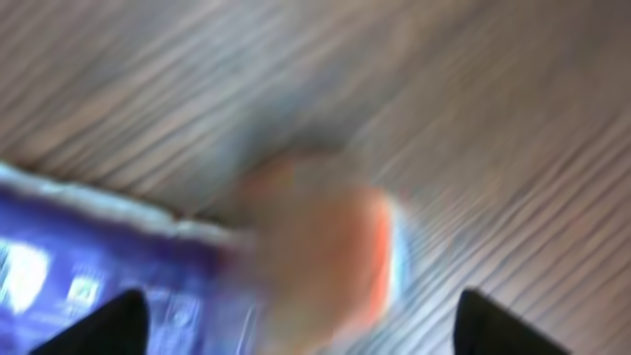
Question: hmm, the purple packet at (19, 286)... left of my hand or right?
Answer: It's left for the purple packet at (19, 286).

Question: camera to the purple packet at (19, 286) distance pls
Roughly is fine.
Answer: About 12 cm from the camera.

